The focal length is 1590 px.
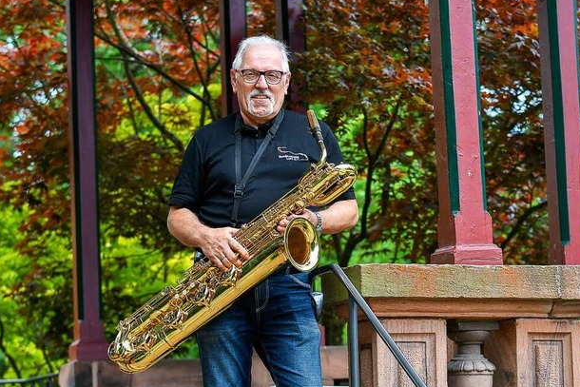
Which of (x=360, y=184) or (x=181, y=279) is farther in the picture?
(x=360, y=184)

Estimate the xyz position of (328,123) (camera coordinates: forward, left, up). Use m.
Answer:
(12.50, -0.30, 0.55)

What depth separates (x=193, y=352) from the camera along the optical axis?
21096 millimetres

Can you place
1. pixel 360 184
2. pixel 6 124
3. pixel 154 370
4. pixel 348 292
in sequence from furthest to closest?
pixel 360 184
pixel 6 124
pixel 154 370
pixel 348 292

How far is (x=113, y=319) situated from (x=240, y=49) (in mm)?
10824

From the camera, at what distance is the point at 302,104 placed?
11866 mm

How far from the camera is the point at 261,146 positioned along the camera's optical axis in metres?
6.58

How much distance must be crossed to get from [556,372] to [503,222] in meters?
7.63

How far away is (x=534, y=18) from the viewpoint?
12.7 m

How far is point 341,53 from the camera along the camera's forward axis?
40.3ft

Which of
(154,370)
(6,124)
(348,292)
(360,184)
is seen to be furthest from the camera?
(360,184)

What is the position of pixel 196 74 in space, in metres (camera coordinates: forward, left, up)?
(17.65, 1.04, 1.32)

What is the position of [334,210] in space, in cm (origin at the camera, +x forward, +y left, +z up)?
(659, -18, -7)

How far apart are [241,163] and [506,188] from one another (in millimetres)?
7748

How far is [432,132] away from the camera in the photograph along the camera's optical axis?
1379 centimetres

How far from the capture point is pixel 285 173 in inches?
258

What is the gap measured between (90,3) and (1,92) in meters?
2.30

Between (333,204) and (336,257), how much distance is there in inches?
421

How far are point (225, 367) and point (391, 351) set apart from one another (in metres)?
0.74

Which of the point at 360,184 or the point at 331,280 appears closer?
the point at 331,280

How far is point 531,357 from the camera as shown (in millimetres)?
6944

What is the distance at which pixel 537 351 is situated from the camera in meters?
6.96

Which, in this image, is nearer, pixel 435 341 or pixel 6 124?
pixel 435 341
